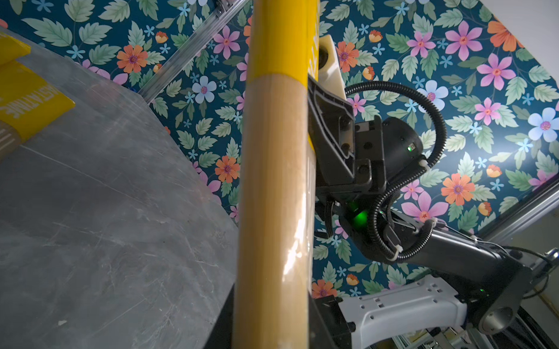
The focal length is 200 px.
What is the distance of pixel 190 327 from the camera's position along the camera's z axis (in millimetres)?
270

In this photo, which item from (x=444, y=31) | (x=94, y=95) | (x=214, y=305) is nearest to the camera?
(x=214, y=305)

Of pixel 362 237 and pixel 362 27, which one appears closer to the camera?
pixel 362 237

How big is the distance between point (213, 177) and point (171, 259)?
15.55 inches

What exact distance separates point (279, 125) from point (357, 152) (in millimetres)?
125

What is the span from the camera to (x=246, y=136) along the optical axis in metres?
0.063

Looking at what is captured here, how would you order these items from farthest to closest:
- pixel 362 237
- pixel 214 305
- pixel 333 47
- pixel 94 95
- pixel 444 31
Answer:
pixel 444 31, pixel 94 95, pixel 214 305, pixel 362 237, pixel 333 47

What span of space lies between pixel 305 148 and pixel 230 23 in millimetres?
782

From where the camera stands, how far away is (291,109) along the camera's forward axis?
2.47 inches

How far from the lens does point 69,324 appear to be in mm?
172

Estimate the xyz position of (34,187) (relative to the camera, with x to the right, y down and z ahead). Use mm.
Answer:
(-282, 14, 218)

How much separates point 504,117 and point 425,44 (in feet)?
0.962

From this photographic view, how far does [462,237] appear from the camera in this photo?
0.991ft

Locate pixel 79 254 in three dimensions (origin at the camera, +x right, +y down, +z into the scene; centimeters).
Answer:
(-22.4, 8.4, 21.3)

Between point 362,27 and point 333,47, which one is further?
point 362,27

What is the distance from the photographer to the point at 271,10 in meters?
0.066

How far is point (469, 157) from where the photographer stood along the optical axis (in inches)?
24.23

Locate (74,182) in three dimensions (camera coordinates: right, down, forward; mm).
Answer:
(-282, 10, 263)

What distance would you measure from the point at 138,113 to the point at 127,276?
17.85 inches

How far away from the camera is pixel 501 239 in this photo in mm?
590

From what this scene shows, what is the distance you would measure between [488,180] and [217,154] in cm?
82.6

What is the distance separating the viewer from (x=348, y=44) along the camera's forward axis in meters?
0.640

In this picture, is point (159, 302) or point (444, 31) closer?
point (159, 302)
